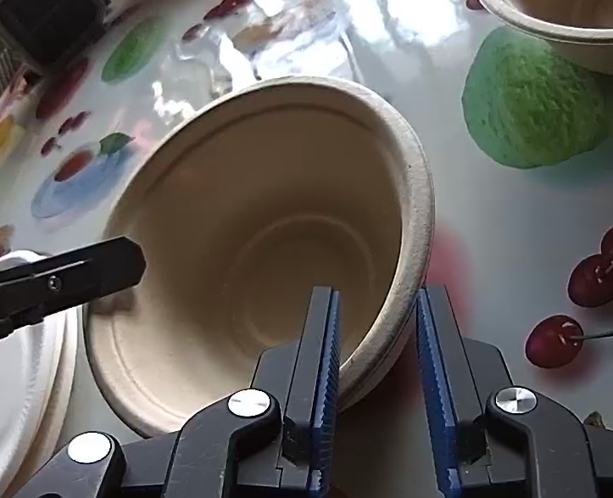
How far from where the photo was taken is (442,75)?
0.763ft

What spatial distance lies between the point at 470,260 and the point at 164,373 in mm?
115

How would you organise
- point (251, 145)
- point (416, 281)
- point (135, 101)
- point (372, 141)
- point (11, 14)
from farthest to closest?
point (11, 14) → point (135, 101) → point (251, 145) → point (372, 141) → point (416, 281)

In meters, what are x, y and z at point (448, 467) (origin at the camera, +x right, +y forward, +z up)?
(0.021, 0.074, -0.034)

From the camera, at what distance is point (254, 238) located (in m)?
0.213

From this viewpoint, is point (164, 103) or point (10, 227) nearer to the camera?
point (164, 103)

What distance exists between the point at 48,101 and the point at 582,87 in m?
0.513

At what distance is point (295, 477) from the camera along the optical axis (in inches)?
2.87

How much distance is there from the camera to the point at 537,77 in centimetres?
20.2

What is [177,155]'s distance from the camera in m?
0.202

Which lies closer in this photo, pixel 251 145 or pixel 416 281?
pixel 416 281

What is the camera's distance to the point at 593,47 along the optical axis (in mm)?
143

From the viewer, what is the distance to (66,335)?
0.256 m

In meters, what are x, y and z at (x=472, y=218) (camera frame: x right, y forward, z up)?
(0.062, 0.190, 0.011)

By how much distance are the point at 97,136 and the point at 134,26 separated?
0.163 m

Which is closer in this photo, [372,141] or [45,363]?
[372,141]

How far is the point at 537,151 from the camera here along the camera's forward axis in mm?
186

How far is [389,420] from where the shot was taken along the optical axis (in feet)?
0.554

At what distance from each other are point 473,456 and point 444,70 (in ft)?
0.659

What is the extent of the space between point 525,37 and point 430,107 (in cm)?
5.8

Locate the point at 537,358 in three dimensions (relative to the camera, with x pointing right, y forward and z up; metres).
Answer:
(0.072, 0.152, -0.037)

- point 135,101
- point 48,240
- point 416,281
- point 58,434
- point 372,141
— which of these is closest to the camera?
point 416,281

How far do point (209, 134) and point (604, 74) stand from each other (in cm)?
16.5
